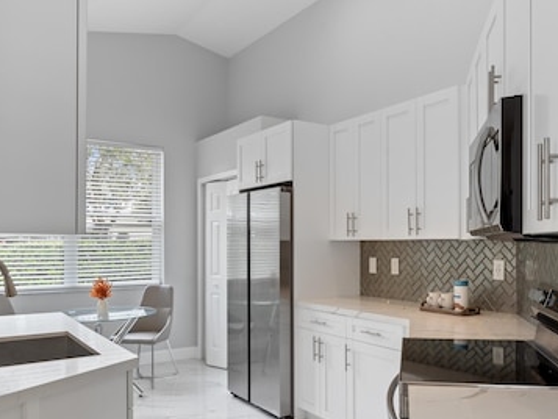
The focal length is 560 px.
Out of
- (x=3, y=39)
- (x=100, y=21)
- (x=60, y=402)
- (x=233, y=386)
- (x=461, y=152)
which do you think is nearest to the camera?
(x=3, y=39)

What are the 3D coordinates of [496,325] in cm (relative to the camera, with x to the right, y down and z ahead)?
(109, 58, 269)

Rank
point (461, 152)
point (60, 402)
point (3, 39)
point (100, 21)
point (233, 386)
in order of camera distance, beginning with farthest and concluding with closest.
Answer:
point (100, 21)
point (233, 386)
point (461, 152)
point (60, 402)
point (3, 39)

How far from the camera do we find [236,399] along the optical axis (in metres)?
4.50

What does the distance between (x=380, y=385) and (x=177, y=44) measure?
14.4 ft

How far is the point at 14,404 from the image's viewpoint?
1.66 metres

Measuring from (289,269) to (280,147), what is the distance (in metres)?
0.90

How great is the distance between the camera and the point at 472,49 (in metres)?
3.41

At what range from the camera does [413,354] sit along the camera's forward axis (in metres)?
2.07

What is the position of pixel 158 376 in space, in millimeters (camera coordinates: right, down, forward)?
(-1128, 1584, 5381)

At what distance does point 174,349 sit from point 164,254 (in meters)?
1.00

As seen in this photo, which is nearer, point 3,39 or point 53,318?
point 3,39

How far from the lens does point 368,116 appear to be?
378 centimetres

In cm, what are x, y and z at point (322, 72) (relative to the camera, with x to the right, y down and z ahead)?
(38, -116, 484)

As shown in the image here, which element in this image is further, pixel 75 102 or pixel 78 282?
pixel 78 282

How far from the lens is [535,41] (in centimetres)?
139

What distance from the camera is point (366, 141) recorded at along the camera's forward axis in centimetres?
379

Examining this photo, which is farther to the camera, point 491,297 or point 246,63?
point 246,63

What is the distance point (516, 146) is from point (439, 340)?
1113 millimetres

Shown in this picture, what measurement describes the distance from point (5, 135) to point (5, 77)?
109 millimetres

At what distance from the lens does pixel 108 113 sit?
18.9 ft

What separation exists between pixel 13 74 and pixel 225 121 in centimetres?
531

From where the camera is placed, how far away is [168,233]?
19.5 ft
